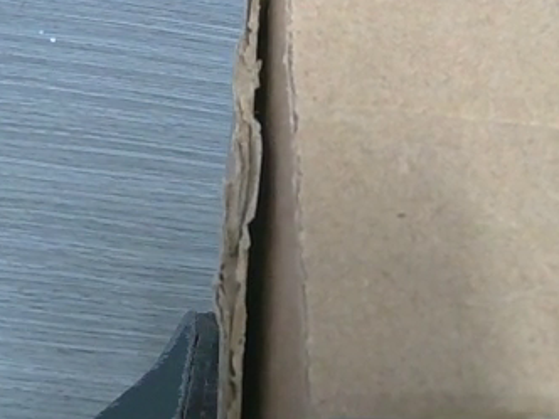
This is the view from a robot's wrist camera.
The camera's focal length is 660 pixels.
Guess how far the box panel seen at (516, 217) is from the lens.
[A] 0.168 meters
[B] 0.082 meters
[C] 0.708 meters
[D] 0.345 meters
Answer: [B] 0.082 meters
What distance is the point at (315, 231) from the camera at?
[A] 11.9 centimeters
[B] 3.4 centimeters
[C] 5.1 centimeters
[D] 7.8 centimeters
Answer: [D] 7.8 centimeters
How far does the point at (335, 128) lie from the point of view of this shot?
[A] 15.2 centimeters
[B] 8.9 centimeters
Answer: [B] 8.9 centimeters
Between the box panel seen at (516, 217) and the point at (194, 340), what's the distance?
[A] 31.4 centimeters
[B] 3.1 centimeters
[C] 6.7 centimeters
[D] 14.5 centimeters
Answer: [C] 6.7 centimeters
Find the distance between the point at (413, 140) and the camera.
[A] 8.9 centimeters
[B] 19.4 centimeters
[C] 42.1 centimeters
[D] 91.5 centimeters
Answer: [A] 8.9 centimeters
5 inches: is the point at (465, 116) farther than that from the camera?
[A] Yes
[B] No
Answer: [B] No
